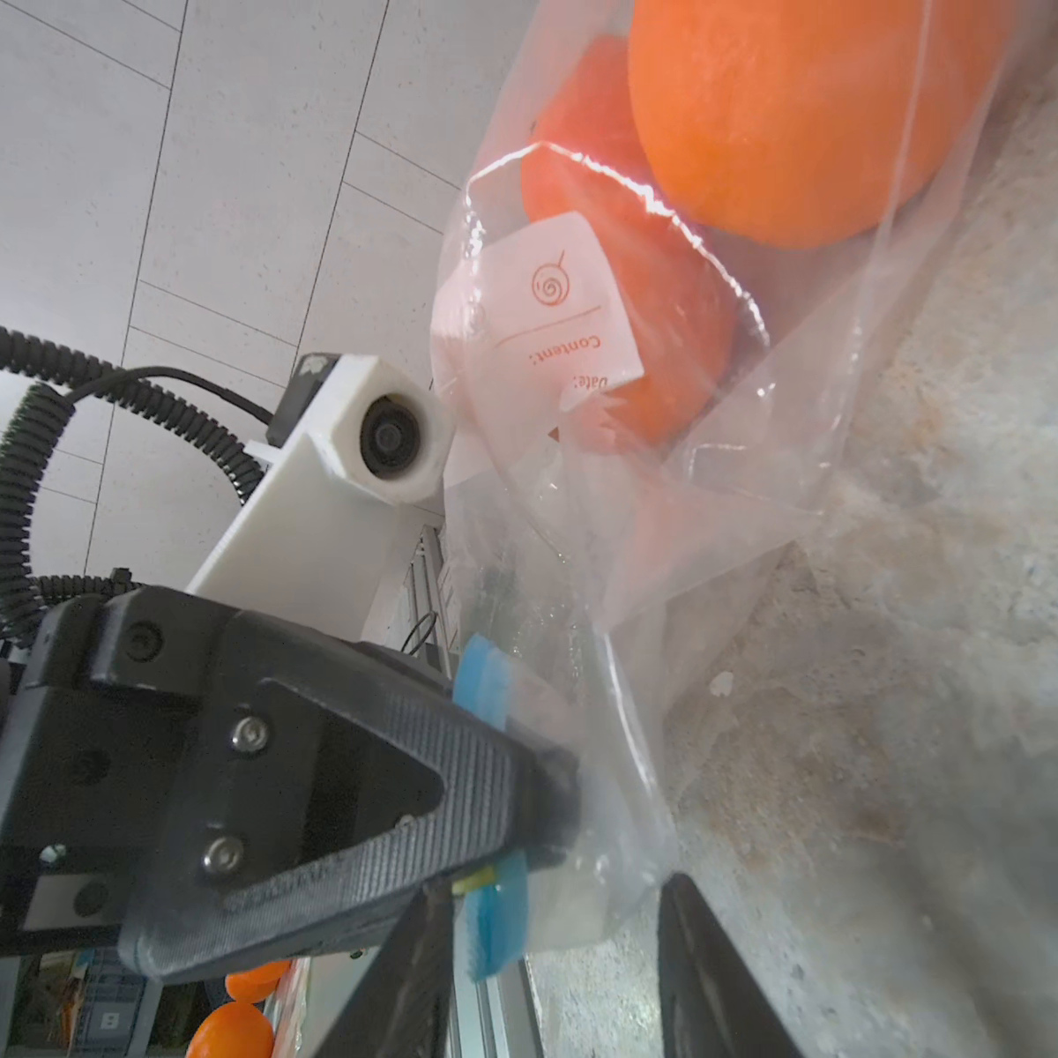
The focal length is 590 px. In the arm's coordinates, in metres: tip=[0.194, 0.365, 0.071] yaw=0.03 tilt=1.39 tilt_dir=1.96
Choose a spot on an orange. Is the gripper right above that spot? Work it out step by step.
Orange: pixel (769, 90)
Where the gripper would land: (833, 926)
Offset right in the picture ≈ 0.081 m, after correcting for the viewing angle (in raw pixels, the point is left of the landing spot)
Offset up in the picture ≈ 0.121 m
Picture right, in the arm's axes = (cos(yaw), sin(yaw)) = (cos(0.03), sin(0.03)) = (1.000, 0.030)
Picture up, in the arm's axes = (-sin(yaw), cos(yaw)) = (-0.030, 1.000)
Move = offset right * picture right + offset up * picture up = 0.081 * (1.000, 0.030) + 0.121 * (-0.030, 1.000) = (0.077, 0.123) m
New position = tip + move = (0.194, 0.365) + (0.077, 0.123) = (0.271, 0.488) m
Distance to move = sqrt(0.077^2 + 0.123^2) = 0.145 m
Lined up (within 0.02 m)? 0.145 >= 0.02, so no
